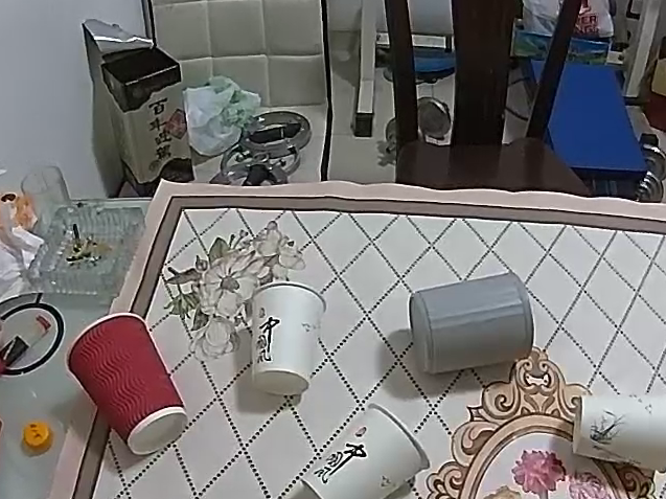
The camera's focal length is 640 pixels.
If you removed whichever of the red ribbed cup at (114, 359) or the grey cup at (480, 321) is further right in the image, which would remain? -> the red ribbed cup
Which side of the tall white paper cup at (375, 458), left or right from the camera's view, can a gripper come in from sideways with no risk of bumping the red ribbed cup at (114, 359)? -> right
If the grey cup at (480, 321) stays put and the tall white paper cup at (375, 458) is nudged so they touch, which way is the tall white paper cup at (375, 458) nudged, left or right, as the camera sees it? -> right
